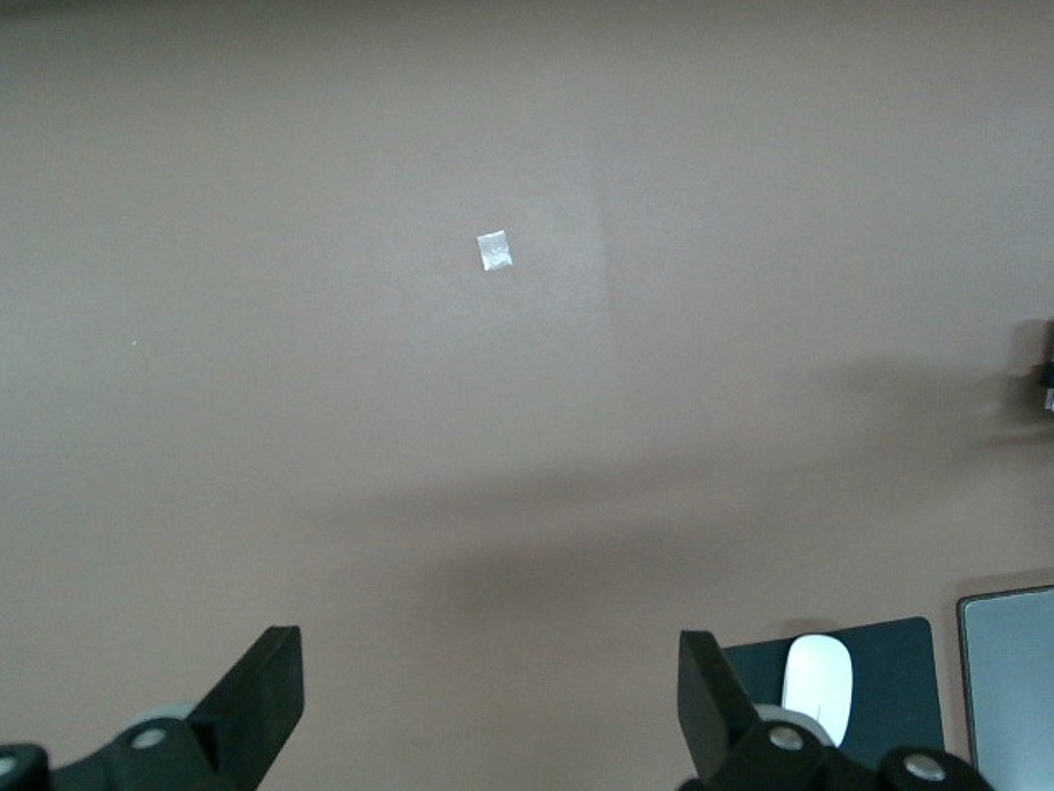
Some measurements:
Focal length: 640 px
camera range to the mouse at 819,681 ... 56.3 centimeters
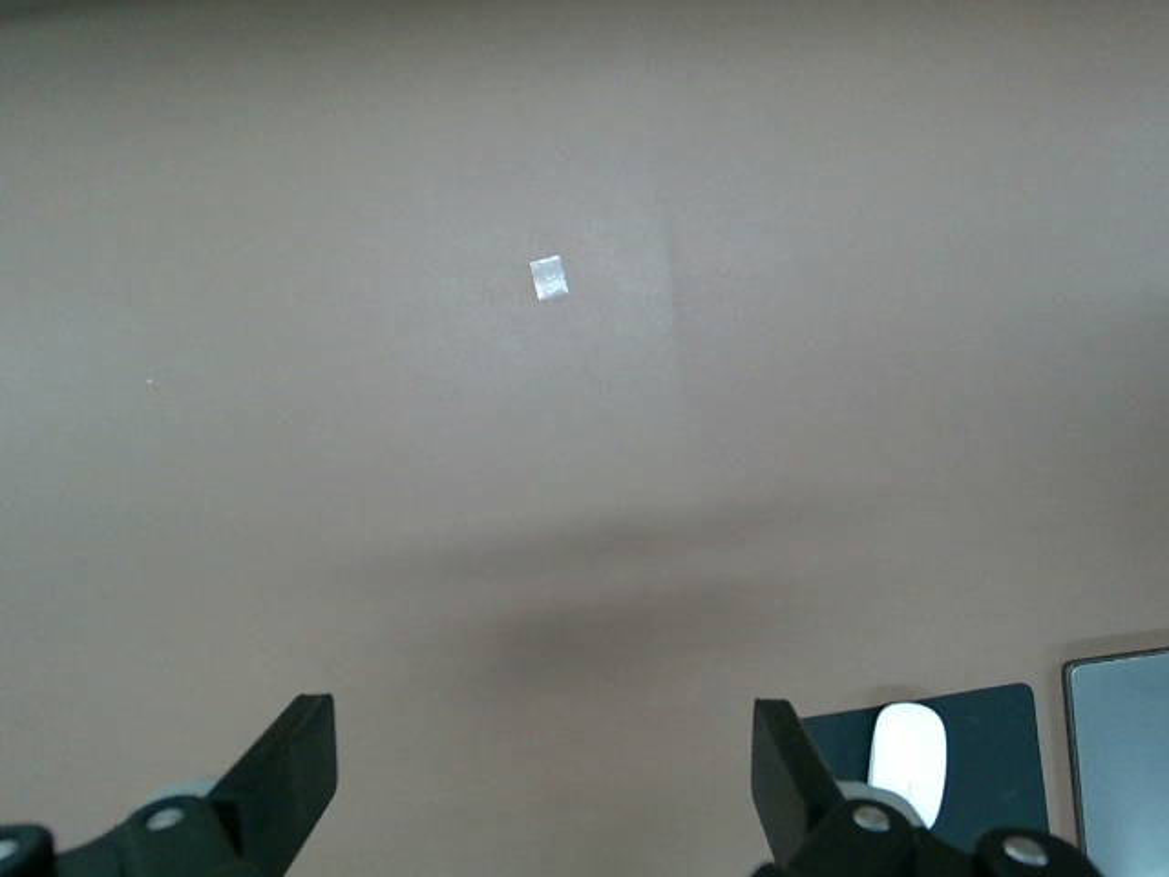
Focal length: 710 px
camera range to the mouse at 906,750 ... 56.3 centimeters
